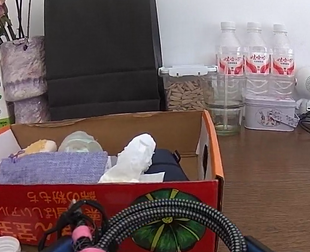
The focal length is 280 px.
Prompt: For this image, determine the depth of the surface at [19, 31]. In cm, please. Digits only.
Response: 59

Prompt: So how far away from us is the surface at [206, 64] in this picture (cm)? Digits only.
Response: 67

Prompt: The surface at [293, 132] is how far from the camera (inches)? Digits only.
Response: 20

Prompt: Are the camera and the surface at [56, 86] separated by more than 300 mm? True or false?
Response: true

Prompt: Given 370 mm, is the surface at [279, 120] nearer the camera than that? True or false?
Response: false

